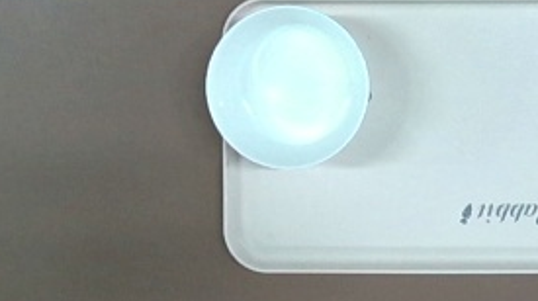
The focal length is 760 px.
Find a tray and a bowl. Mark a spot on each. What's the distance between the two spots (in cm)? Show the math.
Tray: at (472, 169), depth ≈ 60.5 cm
Bowl: at (288, 77), depth ≈ 59.0 cm
Gap in the image plane ≈ 16.2 cm
Depth gap = 60.5 − 59.0 = 1.5 cm
Straight-line distance = √(gap in the image plane² + depth gap²) = √(16.2² + 1.5²) = 16.3 cm
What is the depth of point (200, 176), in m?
0.611
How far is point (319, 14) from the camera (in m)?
0.556
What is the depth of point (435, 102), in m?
0.605
